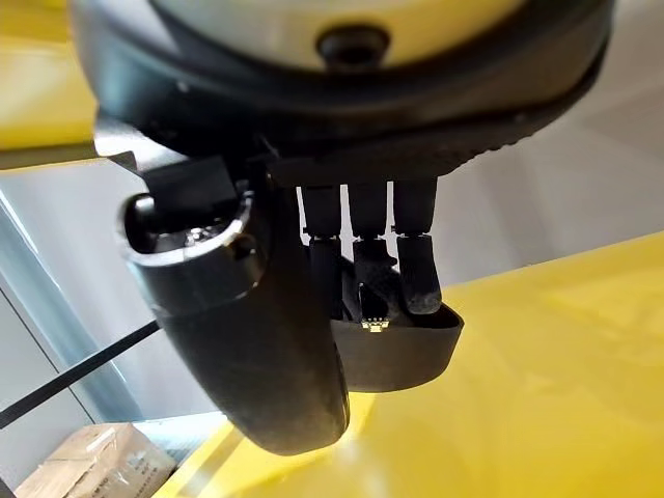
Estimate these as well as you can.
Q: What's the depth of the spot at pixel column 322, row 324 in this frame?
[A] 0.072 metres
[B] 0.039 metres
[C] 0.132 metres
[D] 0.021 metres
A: [A]
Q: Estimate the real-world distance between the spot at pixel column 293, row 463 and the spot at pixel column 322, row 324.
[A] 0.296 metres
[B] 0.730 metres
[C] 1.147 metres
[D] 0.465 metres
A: [A]
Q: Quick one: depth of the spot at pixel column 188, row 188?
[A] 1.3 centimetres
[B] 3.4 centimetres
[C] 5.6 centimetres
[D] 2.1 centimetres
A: [C]
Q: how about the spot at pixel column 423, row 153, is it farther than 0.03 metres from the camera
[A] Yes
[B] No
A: [A]
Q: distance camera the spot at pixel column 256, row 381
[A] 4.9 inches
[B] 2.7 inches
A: [B]
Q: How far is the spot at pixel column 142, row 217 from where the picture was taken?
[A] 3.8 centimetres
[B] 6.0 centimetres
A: [B]
